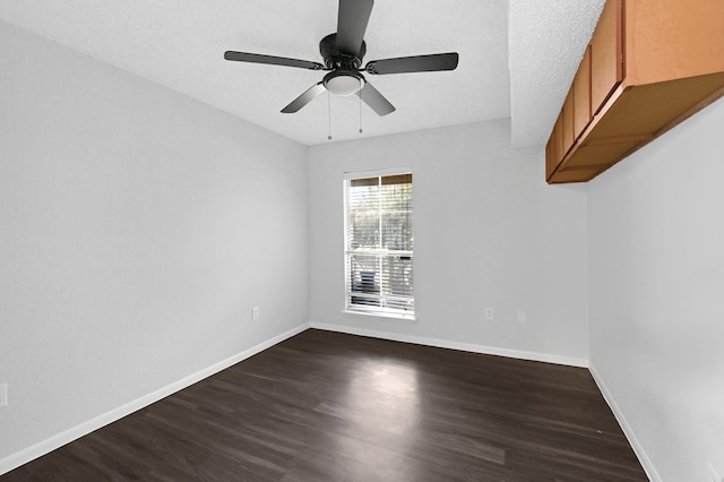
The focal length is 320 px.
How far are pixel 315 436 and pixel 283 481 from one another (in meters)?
0.40

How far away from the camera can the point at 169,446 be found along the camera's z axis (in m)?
2.10

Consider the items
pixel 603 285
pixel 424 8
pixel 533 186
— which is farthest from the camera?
pixel 533 186

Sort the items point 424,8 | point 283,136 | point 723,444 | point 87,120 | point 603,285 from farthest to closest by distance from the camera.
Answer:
point 283,136, point 603,285, point 87,120, point 424,8, point 723,444

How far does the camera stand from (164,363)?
9.05 feet

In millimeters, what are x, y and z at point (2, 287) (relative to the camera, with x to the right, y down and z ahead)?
(-2086, 273, 1883)

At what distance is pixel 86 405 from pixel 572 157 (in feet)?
12.2

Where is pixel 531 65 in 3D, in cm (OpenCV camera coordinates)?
(90, -94, 173)

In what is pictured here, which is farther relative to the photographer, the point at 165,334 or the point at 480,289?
the point at 480,289

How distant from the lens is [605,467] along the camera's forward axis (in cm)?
186

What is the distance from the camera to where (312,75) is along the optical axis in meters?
2.50

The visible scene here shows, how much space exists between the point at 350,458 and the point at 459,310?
2.20 meters

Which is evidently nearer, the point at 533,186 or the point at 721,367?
the point at 721,367

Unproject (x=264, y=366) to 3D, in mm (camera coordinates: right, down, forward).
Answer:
(-1011, 1291, 3348)

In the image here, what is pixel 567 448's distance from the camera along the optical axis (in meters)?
2.02

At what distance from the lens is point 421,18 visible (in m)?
1.86

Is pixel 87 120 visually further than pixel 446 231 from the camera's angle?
No

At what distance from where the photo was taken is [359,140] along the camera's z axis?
423cm

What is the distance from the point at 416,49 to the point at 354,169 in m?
2.20

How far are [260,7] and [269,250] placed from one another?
8.60ft

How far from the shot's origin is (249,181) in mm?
3607

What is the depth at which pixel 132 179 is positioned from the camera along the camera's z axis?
252 cm

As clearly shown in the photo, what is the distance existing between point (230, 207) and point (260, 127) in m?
1.05
